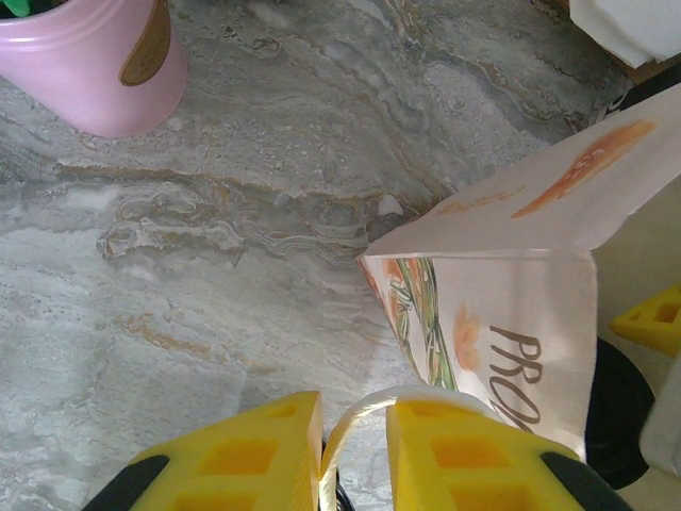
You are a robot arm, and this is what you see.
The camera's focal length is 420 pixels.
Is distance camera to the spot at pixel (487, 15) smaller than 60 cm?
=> yes
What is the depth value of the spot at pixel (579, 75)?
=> 38.6 cm
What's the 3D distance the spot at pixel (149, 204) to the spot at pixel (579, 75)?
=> 39.5 cm
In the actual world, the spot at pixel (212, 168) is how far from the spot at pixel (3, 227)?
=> 15.0 cm
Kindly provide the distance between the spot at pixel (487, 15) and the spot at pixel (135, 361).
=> 41.1 cm
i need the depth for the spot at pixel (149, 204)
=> 31.3 cm
